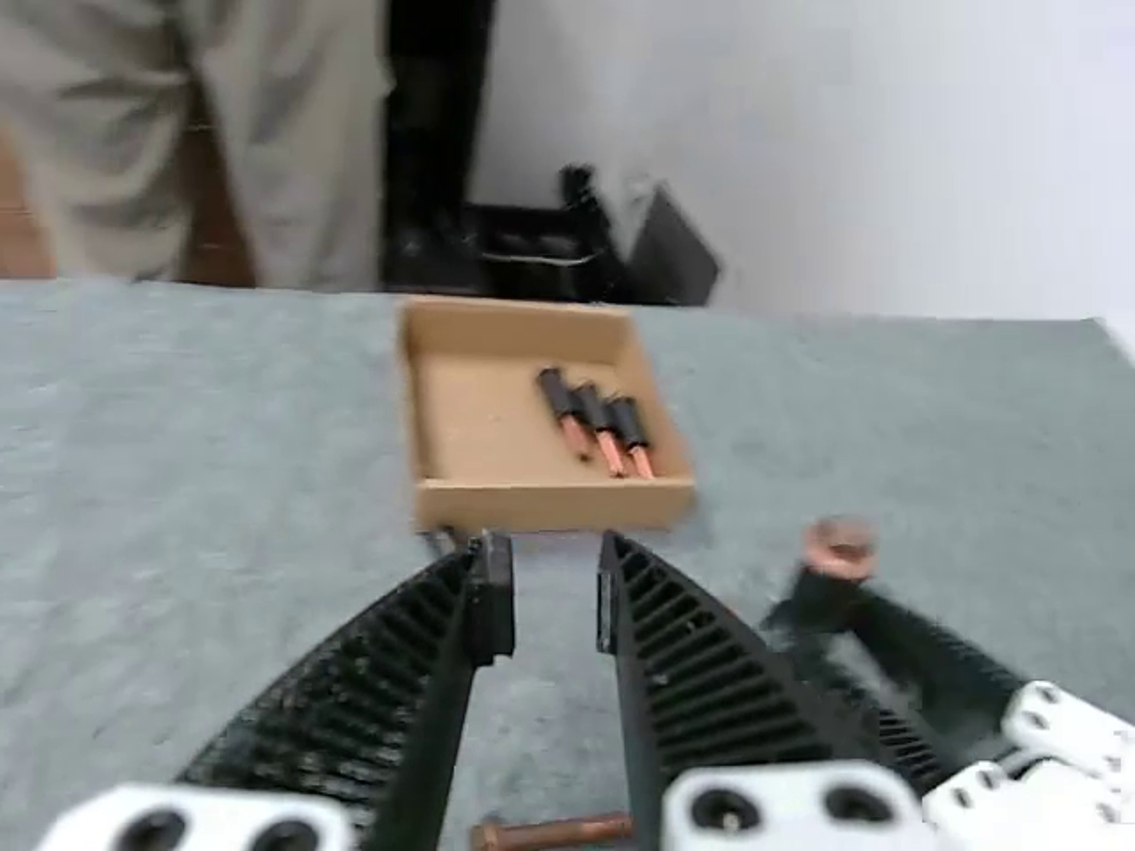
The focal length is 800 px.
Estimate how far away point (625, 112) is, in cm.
171.2
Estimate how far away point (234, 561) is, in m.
0.406
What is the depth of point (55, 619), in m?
0.373
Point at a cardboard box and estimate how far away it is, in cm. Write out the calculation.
Position in the image: (493, 465)
Endpoints: (408, 414), (667, 414)
Apparent size = 667 − 408 = 259 px
Actual size ≈ 15.8 cm
Depth = focal length × actual size ÷ apparent size = 800 × 15.8 ÷ 259 = 48.8 cm
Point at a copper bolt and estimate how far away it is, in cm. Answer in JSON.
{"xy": [612, 823], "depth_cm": 33.3}
